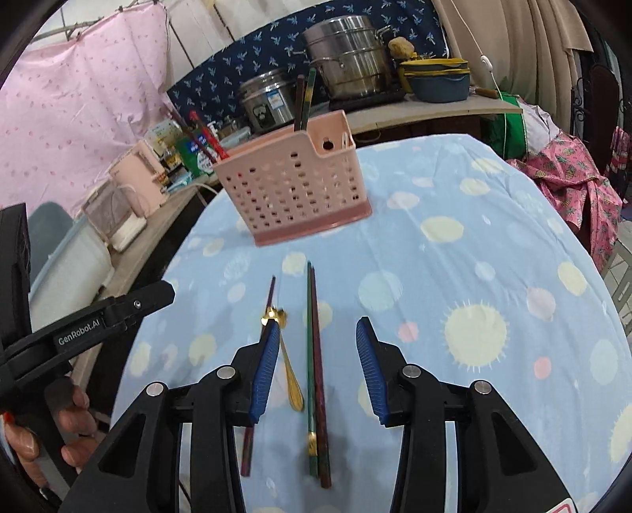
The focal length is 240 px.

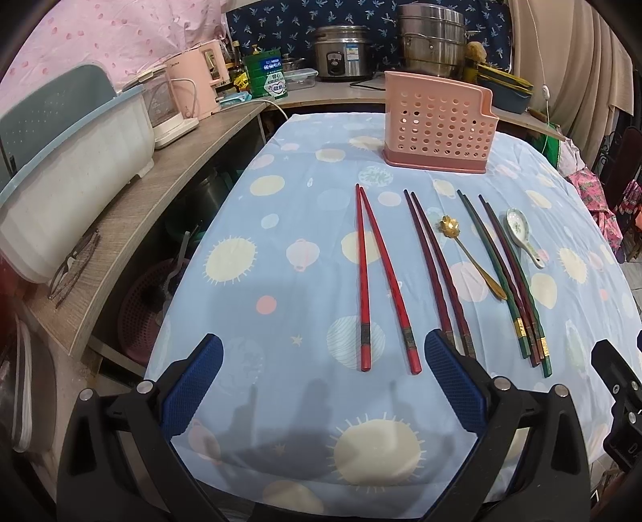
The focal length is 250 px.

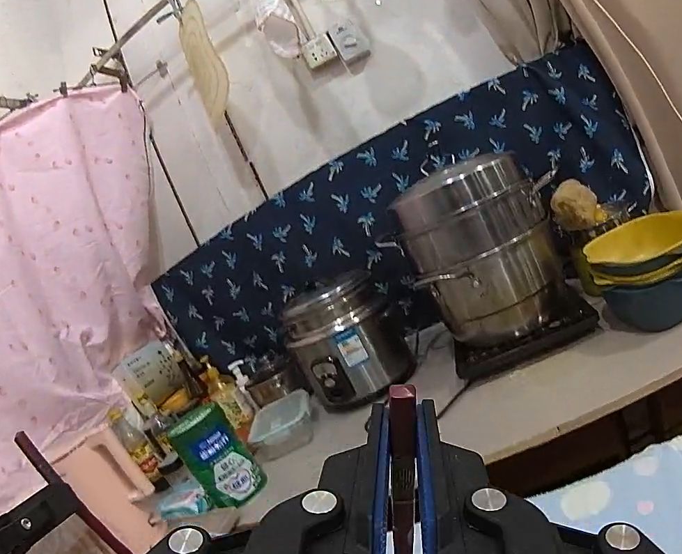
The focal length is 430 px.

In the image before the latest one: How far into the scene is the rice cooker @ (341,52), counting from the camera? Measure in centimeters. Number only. 69.0
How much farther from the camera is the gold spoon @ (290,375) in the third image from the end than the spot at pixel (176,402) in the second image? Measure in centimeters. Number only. 14.9
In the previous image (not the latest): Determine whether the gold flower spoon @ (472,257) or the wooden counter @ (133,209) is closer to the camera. gold flower spoon
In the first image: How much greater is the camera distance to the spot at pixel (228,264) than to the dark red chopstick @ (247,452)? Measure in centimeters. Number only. 20.0
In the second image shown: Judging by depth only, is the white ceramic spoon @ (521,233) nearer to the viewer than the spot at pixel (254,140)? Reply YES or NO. YES
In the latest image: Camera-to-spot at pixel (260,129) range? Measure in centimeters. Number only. 123.1
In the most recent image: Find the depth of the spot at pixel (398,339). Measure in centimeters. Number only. 94.1
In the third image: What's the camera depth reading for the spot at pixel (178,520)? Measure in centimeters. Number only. 70.9
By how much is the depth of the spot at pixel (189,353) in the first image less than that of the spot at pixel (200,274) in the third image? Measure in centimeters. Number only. 97.7
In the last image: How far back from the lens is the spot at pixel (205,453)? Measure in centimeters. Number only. 70.9
